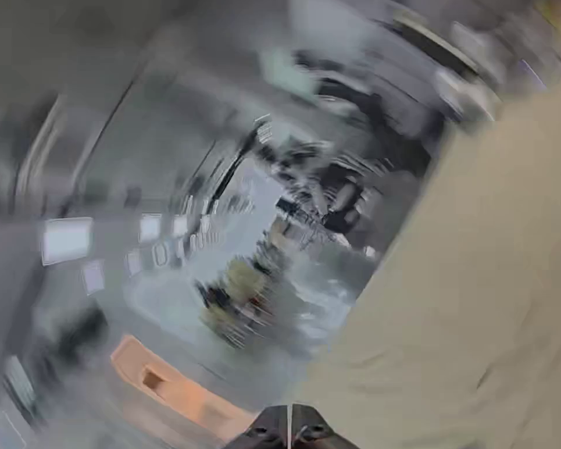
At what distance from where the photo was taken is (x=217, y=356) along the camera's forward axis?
23.825ft

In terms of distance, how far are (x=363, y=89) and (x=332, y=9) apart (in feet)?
2.69

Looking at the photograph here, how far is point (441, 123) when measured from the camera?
2.65 meters

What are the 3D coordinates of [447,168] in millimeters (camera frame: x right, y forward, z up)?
(592, 1081, 216)

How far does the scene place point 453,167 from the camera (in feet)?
3.37

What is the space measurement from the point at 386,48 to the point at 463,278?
2.92 metres

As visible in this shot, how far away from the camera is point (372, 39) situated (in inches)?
110.29

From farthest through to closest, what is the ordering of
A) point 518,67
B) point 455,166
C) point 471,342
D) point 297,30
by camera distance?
point 297,30 > point 455,166 > point 518,67 > point 471,342

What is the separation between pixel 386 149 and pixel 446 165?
6.200ft

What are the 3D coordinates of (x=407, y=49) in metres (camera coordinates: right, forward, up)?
(1.134, 2.659, 1.648)

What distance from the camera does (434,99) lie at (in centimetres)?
324.7

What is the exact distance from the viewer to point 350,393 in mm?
845

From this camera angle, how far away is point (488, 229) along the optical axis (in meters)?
0.66

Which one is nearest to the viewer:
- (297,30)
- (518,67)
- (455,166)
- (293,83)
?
(518,67)

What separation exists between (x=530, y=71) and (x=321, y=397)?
4.086 feet

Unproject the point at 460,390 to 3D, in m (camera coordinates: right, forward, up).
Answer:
(0.317, 0.468, -0.282)

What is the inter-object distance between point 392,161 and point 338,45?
145.4 cm

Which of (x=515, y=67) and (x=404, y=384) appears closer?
(x=404, y=384)

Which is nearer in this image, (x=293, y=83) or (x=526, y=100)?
(x=526, y=100)

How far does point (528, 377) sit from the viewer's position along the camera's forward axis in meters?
0.35

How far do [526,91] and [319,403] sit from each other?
46.41 inches

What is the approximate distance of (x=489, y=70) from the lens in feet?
2.84
